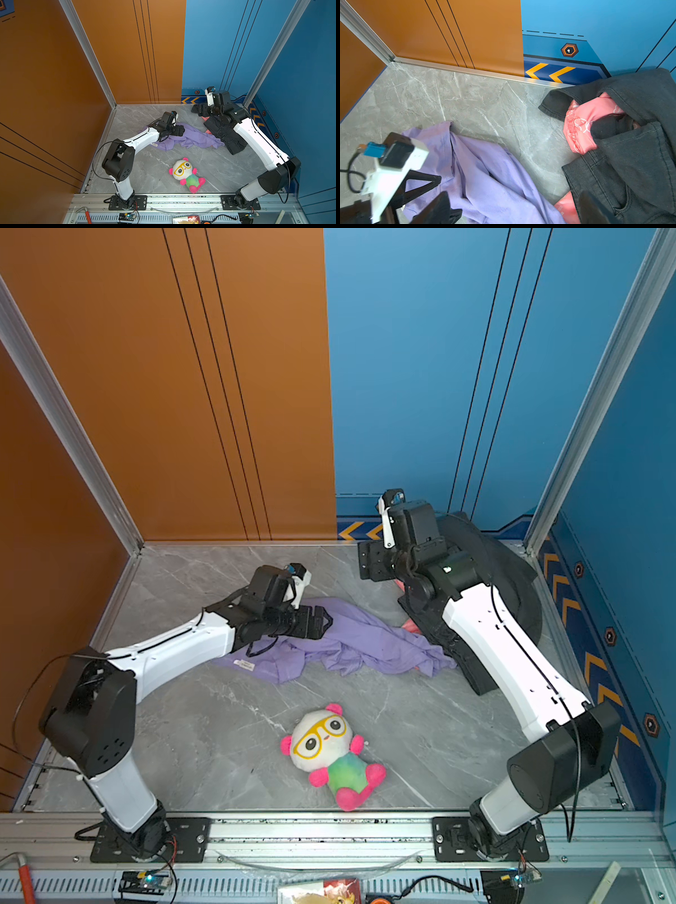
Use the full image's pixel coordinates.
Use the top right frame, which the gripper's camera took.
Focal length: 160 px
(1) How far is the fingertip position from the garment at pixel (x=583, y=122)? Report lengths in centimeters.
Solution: about 31 centimetres
